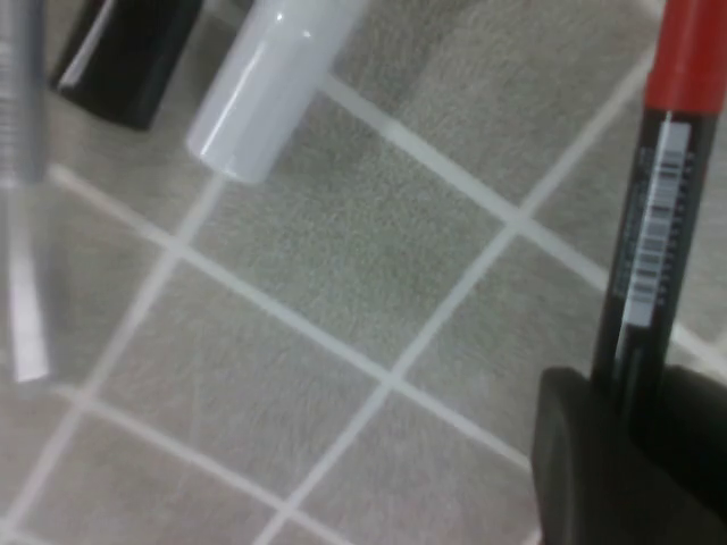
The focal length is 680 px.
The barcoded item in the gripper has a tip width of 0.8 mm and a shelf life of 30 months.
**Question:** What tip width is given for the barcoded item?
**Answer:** Its tip width is given as 0.8 mm.

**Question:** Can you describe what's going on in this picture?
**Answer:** A dark gripper at the lower right holds a slim black and red marker-like object with a barcode label, above a grey surface crossed by pale grid lines. More cylindrical objects, including a black one and a white one, lie near the upper left, and a greyish one runs down the left edge.

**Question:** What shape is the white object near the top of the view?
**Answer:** It is a cylinder, like a smooth tube.

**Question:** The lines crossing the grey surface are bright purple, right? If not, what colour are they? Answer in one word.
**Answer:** White

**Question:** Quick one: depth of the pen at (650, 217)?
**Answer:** 3.9 in.

